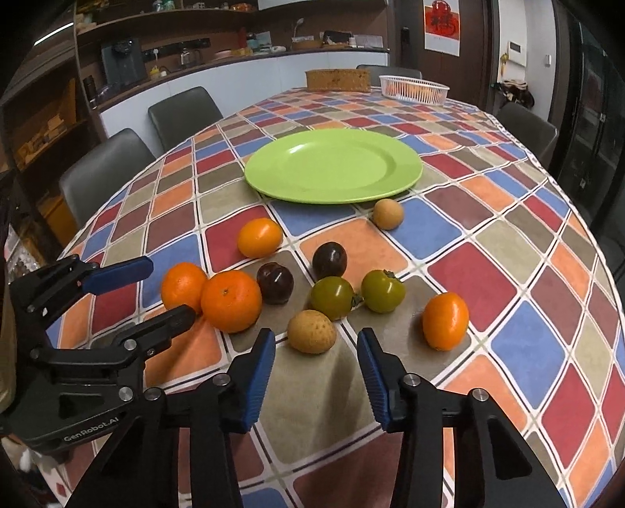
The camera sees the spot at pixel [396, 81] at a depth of 545 millimetres.
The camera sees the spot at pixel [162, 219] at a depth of 248 millimetres.
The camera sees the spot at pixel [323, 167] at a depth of 274 millimetres.
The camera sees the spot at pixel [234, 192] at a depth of 264 millimetres.
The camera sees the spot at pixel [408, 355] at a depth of 130 millimetres.
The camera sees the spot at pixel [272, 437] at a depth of 105 millimetres.
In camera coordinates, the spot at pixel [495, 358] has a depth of 118 millimetres.
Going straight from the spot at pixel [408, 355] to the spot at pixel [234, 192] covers 247 millimetres.
